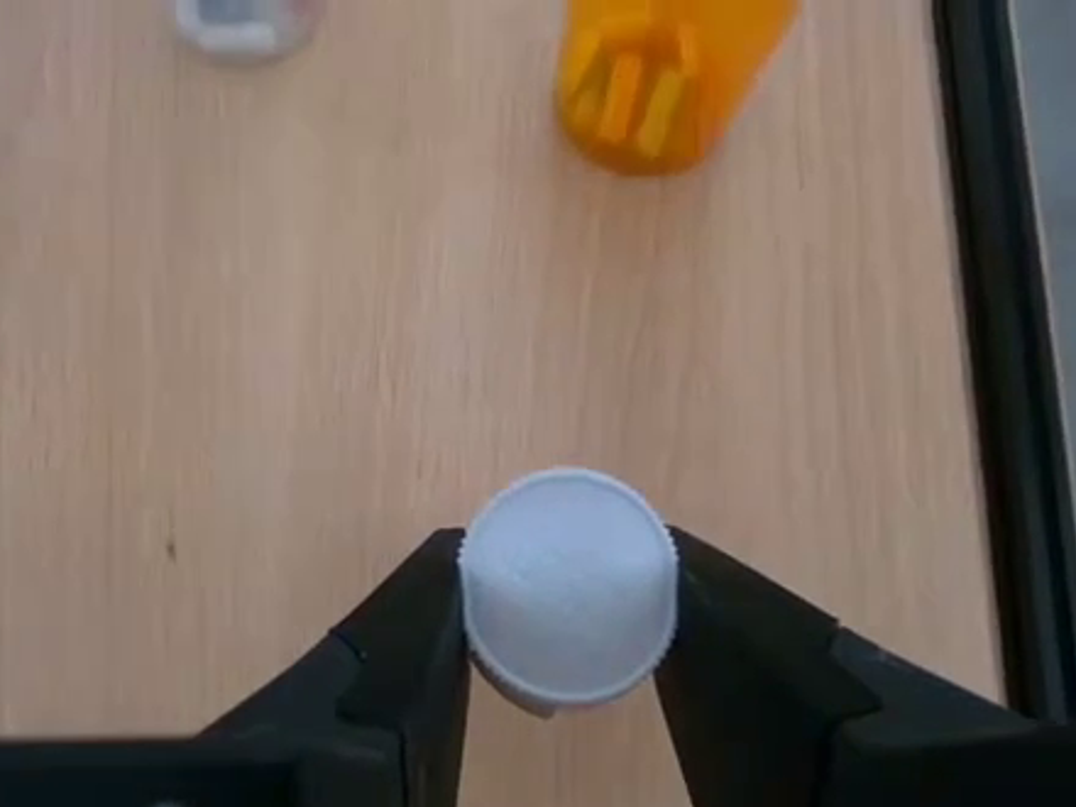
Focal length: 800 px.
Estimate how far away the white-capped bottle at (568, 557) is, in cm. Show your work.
Actual size ≈ 2.8 cm
Edge pixels: (568, 468), (568, 710)
Apparent size = 710 - 468 = 242 px
Distance = focal length · actual size / apparent size = 800 · 2.8 / 242 = 9.3 cm
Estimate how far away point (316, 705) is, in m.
0.06
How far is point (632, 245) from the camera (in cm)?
15.6
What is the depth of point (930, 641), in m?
0.14
